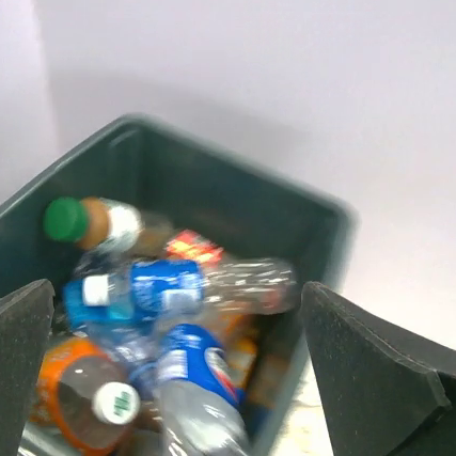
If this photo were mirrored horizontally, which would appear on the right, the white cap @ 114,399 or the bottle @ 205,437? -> the white cap
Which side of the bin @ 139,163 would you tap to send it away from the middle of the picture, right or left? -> right
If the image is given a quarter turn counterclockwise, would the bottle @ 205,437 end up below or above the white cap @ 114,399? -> above
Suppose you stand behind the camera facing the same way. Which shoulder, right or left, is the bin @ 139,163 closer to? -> left
